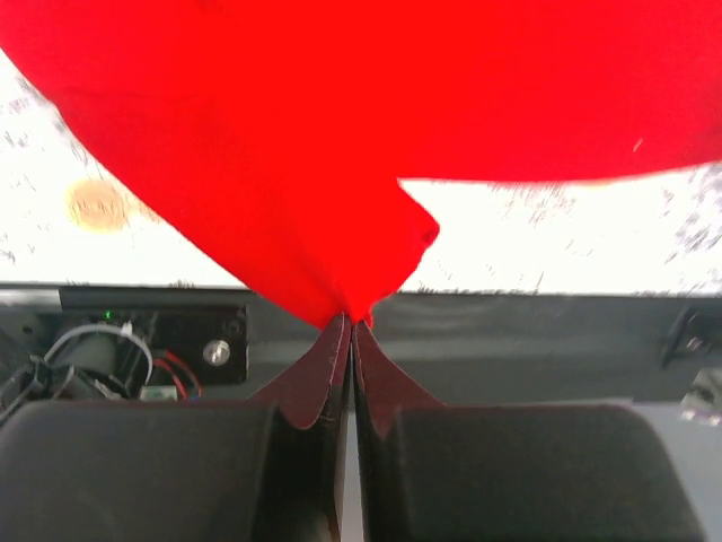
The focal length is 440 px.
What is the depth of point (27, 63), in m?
0.240
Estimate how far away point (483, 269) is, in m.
0.356
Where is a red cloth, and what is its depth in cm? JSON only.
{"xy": [266, 123], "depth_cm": 27.2}
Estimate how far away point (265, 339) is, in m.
0.348
